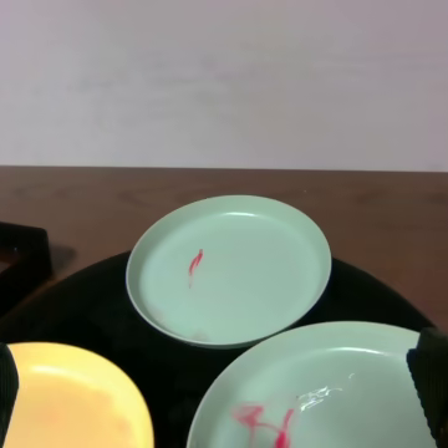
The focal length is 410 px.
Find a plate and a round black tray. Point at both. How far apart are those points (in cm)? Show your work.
Plate: pixel (229, 265), depth ≈ 38.4 cm
Round black tray: pixel (84, 315), depth ≈ 36.4 cm
Gap across the image ≈ 14.0 cm
Depth gap = 38.4 − 36.4 = 2.0 cm
Distance = √(gap across the image² + depth gap²) = √(14.0² + 2.0²) = 14.1 cm
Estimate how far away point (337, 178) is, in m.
0.563
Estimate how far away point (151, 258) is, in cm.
39.6
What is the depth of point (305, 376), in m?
0.276
